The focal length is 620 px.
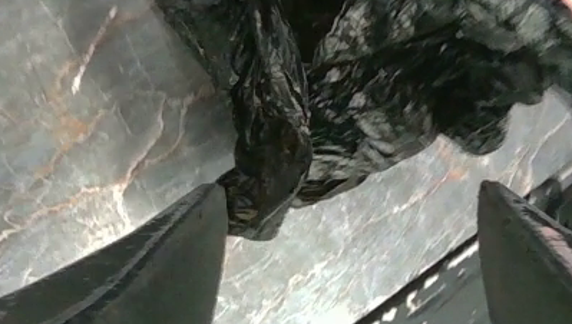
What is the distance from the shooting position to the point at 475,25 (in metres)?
0.180

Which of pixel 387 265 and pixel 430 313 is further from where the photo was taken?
pixel 430 313

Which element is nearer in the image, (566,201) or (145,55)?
(145,55)

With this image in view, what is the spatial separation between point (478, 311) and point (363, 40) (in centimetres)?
23.4

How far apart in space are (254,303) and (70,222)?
8.6 cm

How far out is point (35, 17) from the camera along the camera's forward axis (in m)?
0.208

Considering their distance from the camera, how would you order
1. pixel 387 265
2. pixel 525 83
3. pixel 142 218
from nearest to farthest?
pixel 525 83 → pixel 142 218 → pixel 387 265

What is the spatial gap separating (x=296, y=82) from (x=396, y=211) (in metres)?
0.162

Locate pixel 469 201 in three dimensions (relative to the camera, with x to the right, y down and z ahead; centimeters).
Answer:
(10.6, 2.3, 34.8)

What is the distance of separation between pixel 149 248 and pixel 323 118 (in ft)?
0.337

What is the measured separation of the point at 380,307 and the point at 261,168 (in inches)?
6.21

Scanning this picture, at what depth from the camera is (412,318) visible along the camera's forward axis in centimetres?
32.8

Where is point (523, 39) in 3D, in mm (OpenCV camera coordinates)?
(74, -38, 183)

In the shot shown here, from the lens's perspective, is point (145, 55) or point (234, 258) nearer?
point (145, 55)

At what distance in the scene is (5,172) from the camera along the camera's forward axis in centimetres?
20.8

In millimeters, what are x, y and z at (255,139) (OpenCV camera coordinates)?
(-8, -7, 184)

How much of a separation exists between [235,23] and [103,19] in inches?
2.69

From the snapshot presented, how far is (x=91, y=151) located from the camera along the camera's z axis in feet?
0.732

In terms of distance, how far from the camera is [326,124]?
0.662 feet

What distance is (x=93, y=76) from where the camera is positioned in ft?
0.723

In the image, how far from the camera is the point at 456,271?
13.60 inches

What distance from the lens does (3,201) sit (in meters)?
0.209

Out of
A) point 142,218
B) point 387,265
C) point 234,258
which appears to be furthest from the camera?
point 387,265
